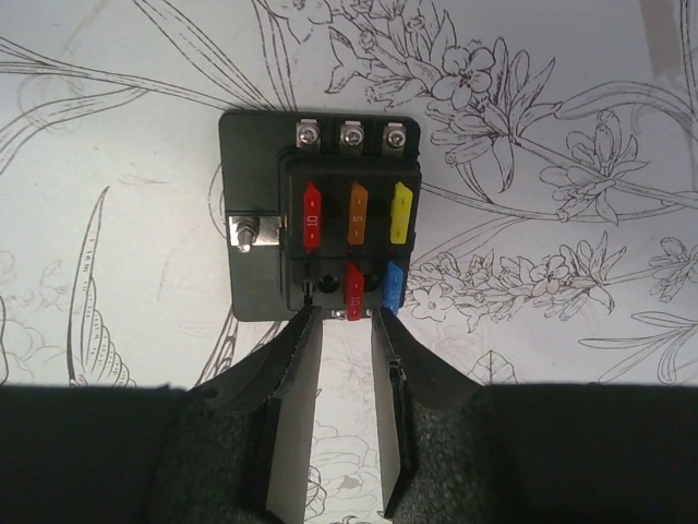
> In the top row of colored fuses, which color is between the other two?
Orange
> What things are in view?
A fuse box, colored fuses, screws, gripper fingers and a floral-patterned surface
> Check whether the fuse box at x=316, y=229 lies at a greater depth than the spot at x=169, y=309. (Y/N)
N
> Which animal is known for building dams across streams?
The beaver
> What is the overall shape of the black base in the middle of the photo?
It is roughly square with rounded corners.
